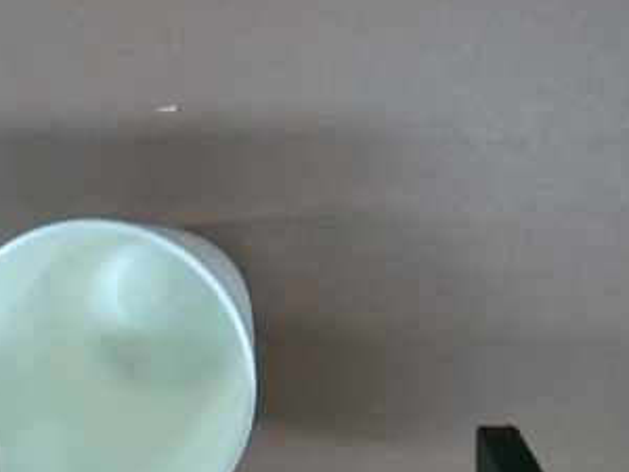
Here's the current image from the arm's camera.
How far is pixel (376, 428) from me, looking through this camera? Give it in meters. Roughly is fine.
I'd estimate 0.27 meters.
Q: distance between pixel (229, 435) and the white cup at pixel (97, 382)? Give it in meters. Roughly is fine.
Looks like 0.07 meters.
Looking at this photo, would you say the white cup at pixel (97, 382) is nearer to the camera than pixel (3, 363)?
Nope.
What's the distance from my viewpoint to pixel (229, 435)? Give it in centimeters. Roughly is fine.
I'd say 20 centimeters.
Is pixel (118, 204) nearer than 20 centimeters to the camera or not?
Nope.
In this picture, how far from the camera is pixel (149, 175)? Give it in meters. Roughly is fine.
That's 0.27 meters.
